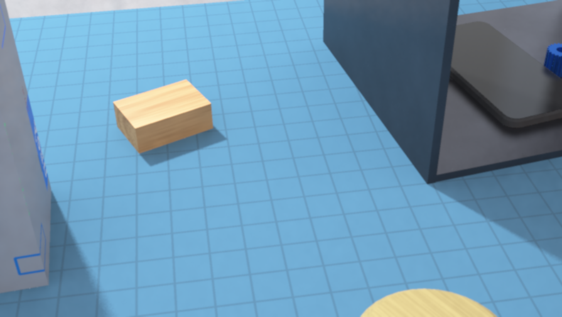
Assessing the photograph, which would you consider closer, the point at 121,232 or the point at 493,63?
the point at 121,232

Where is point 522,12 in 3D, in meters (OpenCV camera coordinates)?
(0.226, -0.137, 0.716)

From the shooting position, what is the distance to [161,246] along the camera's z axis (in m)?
0.472

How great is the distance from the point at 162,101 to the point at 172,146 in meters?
0.035

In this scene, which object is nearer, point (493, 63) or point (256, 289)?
point (256, 289)

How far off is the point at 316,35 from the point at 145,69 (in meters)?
0.159

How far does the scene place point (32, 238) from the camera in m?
0.424

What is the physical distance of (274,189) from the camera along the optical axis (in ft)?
1.695

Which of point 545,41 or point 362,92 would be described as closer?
point 362,92

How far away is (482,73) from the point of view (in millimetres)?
608

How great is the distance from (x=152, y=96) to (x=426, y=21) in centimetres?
21.5

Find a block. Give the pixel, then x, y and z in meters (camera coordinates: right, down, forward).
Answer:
(163,116), at (-0.085, -0.031, 0.551)

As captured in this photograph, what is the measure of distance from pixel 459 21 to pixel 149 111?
313 mm

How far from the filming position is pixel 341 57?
646 mm

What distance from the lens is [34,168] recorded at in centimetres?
45.9

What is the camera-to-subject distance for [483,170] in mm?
526

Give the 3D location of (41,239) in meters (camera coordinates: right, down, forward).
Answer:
(-0.139, 0.047, 0.443)

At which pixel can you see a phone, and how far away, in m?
(504, 77), 0.603 m

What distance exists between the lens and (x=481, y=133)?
55.6 centimetres
